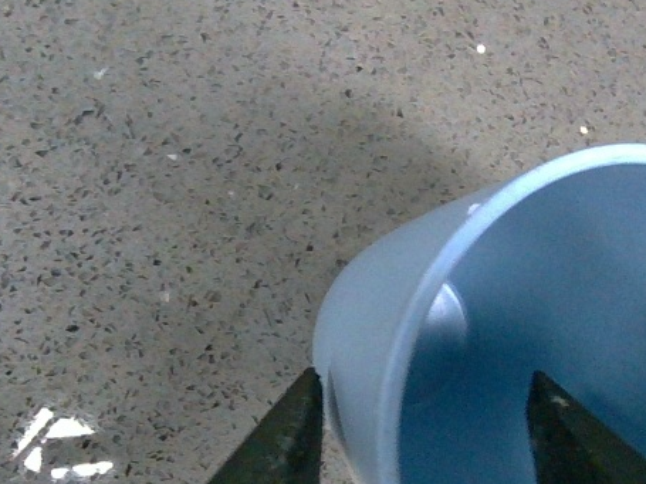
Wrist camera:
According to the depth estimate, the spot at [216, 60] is 17.8 cm from the camera.
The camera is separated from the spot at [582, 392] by 12.6 cm.
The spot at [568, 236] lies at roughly 12.2 cm from the camera.
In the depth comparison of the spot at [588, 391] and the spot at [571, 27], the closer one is the spot at [588, 391].
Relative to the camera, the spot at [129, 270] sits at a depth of 16.2 cm.
